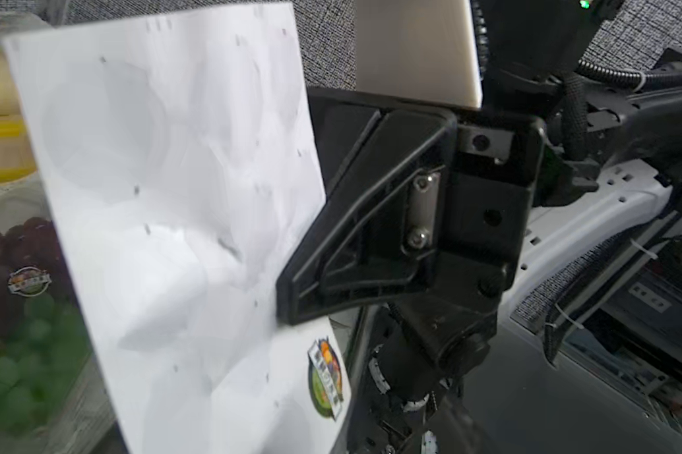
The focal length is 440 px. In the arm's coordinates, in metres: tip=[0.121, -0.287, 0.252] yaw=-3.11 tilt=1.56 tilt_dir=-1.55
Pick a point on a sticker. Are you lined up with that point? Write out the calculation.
Sticker: pixel (322, 358)
Going straight down, the gripper lands at: (264, 451)
Offset right in the picture ≈ 0.018 m
Offset up in the picture ≈ 0.030 m
Picture right, in the arm's axes = (cos(yaw), sin(yaw)) = (cos(-3.11), sin(-3.11)) = (-1.000, -0.032)
Picture up, in the arm's axes = (-sin(yaw), cos(yaw)) = (0.032, -1.000)
Move = offset right × picture right + offset up × picture up = 0.018 × (-1.000, -0.032) + 0.030 × (0.032, -1.000) = (-0.017, -0.031) m
Goal = tip + move = (0.121, -0.287) + (-0.017, -0.031) = (0.104, -0.318) m
Distance to move = √((-0.017)² + (-0.031)²) = 0.035 m
Lined up (within 0.02 m)? 0.035 ≥ 0.02, so no
